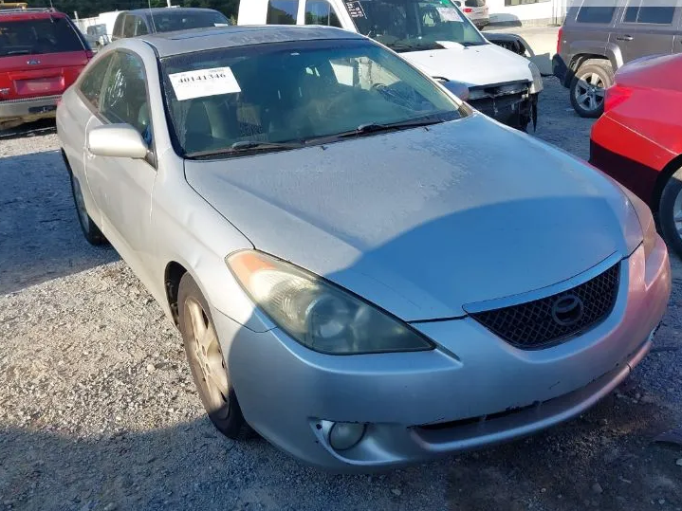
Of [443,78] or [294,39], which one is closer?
[294,39]

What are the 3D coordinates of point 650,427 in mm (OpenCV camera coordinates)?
(1274, 707, 2761)

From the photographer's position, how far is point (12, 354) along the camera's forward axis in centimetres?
379

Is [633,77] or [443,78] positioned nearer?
[633,77]

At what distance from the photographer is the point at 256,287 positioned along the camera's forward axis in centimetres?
235

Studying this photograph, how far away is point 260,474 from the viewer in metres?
2.69

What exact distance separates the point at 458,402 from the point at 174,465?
1.29 meters

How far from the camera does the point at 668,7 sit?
8.06 metres

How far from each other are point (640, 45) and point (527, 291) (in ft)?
24.1

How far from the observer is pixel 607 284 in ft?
7.89

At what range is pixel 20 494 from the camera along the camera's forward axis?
8.83ft

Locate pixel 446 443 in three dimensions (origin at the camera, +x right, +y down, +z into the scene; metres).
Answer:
(0.35, 0.62, 2.23)

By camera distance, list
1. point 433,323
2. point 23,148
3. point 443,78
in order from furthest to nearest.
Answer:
point 23,148
point 443,78
point 433,323

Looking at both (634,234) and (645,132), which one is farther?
(645,132)

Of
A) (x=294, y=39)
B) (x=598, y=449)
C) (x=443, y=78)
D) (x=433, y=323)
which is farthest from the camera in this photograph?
(x=443, y=78)

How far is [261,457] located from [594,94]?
306 inches

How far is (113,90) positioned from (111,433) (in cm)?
219

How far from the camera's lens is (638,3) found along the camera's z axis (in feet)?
27.7

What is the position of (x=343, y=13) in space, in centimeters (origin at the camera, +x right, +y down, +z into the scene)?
(3, -275, 775)

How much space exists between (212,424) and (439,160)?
154 cm

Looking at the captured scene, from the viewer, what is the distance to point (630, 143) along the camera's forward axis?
14.6ft

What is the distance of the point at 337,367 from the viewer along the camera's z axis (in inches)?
84.3

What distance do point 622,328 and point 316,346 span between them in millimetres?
1093
